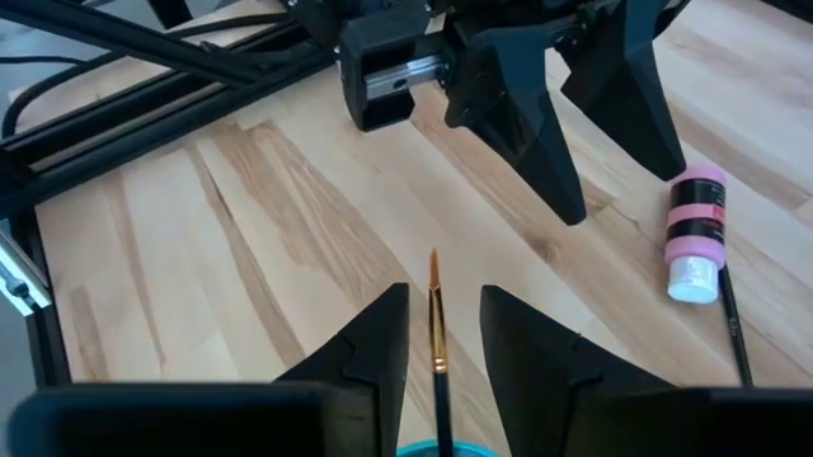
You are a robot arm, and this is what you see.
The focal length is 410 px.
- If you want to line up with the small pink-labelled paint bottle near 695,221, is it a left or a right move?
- Right.
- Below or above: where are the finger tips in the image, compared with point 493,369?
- Above.
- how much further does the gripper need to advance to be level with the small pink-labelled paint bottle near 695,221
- About 0.165 m.
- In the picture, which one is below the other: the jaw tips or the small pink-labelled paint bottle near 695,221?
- The jaw tips.
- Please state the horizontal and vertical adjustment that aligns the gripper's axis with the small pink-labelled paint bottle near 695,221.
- 0.183 m right and 0.035 m down.
